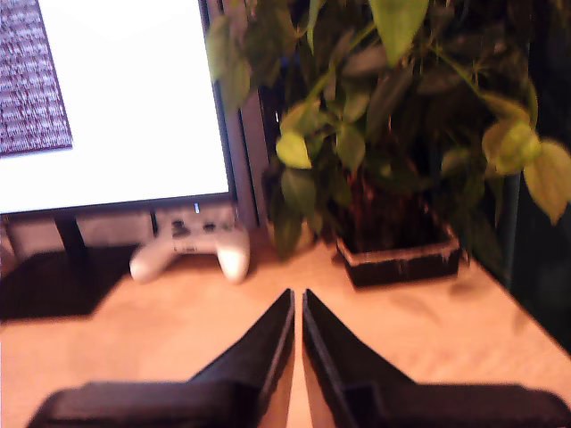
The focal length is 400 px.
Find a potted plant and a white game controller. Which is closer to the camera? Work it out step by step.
Potted plant: pixel (407, 118), depth ≈ 39.7 cm
White game controller: pixel (225, 240), depth ≈ 51.0 cm
Comparison: 39.7 < 51.0
Answer: potted plant
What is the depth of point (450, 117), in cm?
39.5
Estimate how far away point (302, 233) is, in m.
0.53
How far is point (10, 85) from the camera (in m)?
0.41
